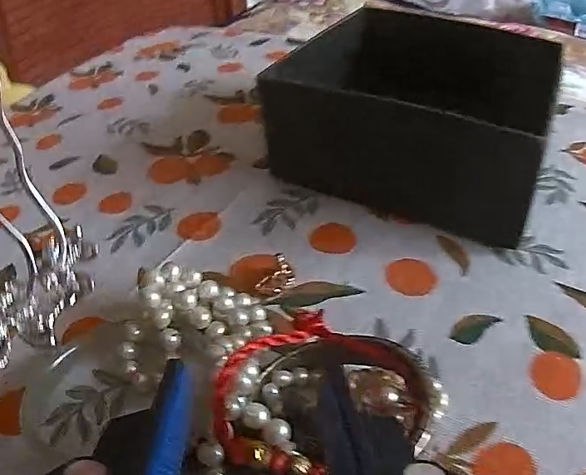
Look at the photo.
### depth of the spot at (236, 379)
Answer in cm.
Around 14 cm

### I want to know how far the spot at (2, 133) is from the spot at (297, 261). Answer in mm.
Around 268 mm

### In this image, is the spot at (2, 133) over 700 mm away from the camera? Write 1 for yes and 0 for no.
0

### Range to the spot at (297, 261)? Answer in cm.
Around 21 cm

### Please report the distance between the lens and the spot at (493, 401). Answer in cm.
Around 16 cm

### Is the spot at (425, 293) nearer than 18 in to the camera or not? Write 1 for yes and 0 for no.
1

